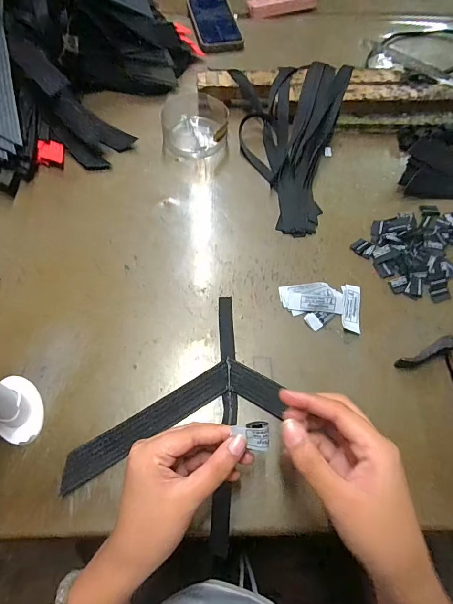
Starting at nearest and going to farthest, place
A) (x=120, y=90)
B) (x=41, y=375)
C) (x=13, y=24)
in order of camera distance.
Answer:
(x=41, y=375) < (x=13, y=24) < (x=120, y=90)

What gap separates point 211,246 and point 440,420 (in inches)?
12.91

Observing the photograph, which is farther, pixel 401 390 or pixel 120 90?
pixel 120 90

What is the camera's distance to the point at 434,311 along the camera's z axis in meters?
0.432

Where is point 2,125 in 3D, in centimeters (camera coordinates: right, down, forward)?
(-29.1, -22.9, 45.5)

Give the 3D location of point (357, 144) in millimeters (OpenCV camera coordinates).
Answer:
(203, -244, 556)

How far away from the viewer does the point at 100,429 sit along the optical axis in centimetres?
35.4

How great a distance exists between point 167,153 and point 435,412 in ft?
1.601

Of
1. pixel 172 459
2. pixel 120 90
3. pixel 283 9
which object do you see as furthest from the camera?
pixel 283 9

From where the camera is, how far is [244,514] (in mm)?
328

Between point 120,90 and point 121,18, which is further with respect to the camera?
point 120,90

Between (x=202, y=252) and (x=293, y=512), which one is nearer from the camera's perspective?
(x=293, y=512)

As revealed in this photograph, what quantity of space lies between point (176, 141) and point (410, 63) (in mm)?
398

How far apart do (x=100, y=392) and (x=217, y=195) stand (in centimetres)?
30.6

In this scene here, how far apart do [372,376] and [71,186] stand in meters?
0.466

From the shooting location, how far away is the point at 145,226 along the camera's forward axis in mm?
475

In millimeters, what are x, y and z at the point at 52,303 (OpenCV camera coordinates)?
(-208, 2, 414)

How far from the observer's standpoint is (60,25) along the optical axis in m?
0.484

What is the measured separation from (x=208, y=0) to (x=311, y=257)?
1.994ft

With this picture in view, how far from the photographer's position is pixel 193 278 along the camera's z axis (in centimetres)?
43.7

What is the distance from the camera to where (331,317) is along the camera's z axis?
0.417m

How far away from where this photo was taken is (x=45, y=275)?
430 mm

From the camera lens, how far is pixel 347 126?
0.557 metres
